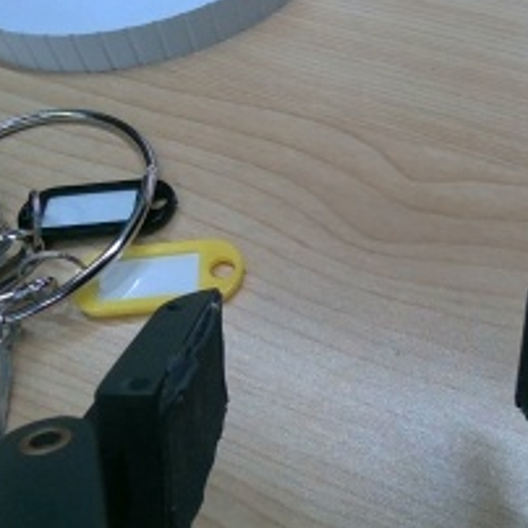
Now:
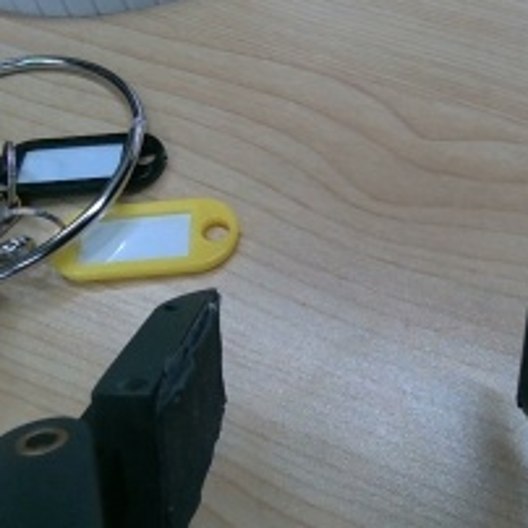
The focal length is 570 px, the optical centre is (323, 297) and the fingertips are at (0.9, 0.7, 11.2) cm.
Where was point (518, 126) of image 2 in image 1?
[500, 167]
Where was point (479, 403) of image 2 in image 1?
[465, 424]
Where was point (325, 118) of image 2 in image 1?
[322, 163]
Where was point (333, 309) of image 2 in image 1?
[330, 339]
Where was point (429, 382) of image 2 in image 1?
[419, 406]
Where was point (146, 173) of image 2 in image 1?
[158, 217]
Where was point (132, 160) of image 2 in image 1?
[145, 205]
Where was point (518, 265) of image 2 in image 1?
[500, 295]
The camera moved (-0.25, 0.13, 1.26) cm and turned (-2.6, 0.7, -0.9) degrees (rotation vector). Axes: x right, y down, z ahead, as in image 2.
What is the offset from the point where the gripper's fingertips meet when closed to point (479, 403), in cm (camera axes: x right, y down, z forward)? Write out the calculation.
Same point in image 1: (465, 424)
Lens distortion: small
Without the rotation = (465, 424) rotated by (2.6, -0.7, 0.9) degrees = (455, 399)
Shift in x = 455 - 479 = -24 px
Pixels from centre = 455 - 323 = 132 px
Depth = (focal length * move right - pixels from centre * move ahead) / shift = (570 * (-0.25) - 132 * 1.26) / (-24) = (-142.5 - 166.32) / (-24) = -308.82 / (-24) = 12.9 cm
Right of the camera = (x - centre x) * depth / focal length = (479 - 323) * 12.9 / 570 = 3.5 cm
Down from the camera = (y - centre y) * depth / focal length = (403 - 297) * 12.9 / 570 = 2.4 cm
From the fingertips = (right, down, depth) - fingertips = (3.5, 2.4, 12.9) - (0.9, 0.7, 11.2) = (2.6, 1.7, 1.7) cm
Is that point where the fingertips would close? no
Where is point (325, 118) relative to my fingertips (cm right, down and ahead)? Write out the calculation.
Same point in image 1: (322, 163)
Lens distortion: small
Without the rotation = (322, 163) rotated by (2.6, -0.7, 0.9) degrees = (317, 135)
Shift in y = 135 - 118 = 17 px
Pixels from centre = 135 - 297 = -162 px
Depth = (focal length * move down - pixels from centre * move ahead) / shift = (570 * 0.13 - (-162) * 1.26) / 17 = (74.1 - (-204.12)) / 17 = 278.22 / 17 = 16.4 cm
Right of the camera = (x - centre x) * depth / focal length = (325 - 323) * 16.4 / 570 = 0.1 cm
Down from the camera = (y - centre y) * depth / focal length = (118 - 297) * 16.4 / 570 = -5.2 cm
From the fingertips = (right, down, depth) - fingertips = (0.1, -5.2, 16.4) - (0.9, 0.7, 11.2) = (-0.8, -5.9, 5.2) cm
Is that point where the fingertips would close? no
